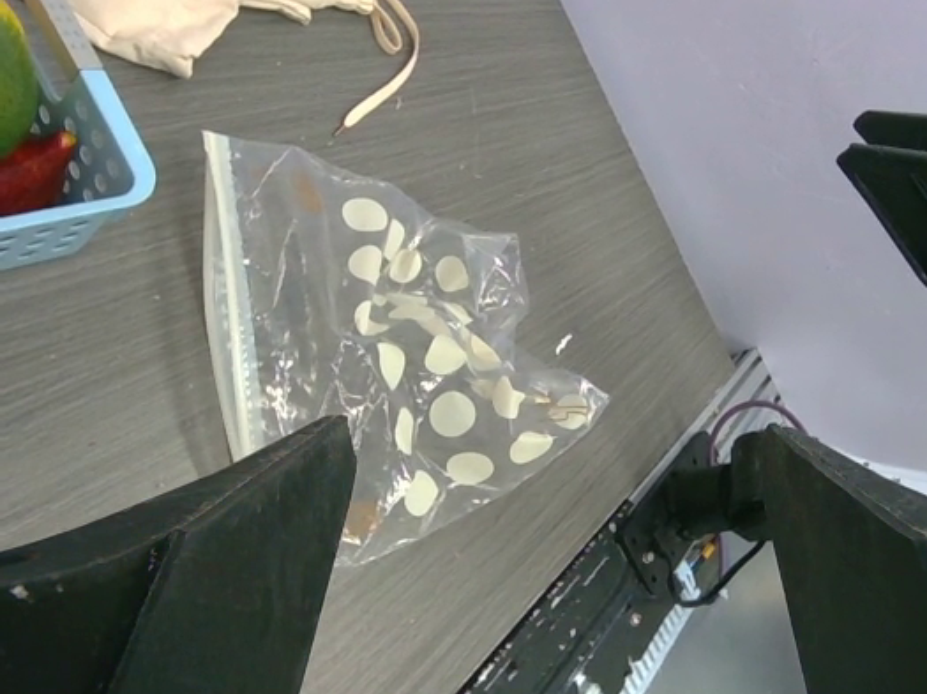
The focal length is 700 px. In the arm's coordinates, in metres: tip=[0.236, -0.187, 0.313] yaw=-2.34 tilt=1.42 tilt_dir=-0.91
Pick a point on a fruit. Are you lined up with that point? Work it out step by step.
Fruit: at (32, 172)
Going straight down, the gripper lands at: (128, 581)
Gap right in the image ≈ -0.101 m
Gap up in the image ≈ 0.163 m
Image right, in the arm's axes = (cos(yaw), sin(yaw)) = (cos(-2.34), sin(-2.34)) = (-0.696, -0.718)
Image up, in the arm's axes = (-sin(yaw), cos(yaw)) = (0.718, -0.696)
Move = gap right × image right + gap up × image up = -0.101 × (-0.696, -0.718) + 0.163 × (0.718, -0.696) = (0.187, -0.041) m
Goal = tip + move = (0.236, -0.187) + (0.187, -0.041) = (0.423, -0.228) m
Distance to move = √(0.187² + (-0.041)²) = 0.191 m
Lined up (within 0.02 m)? 0.191 ≥ 0.02, so no
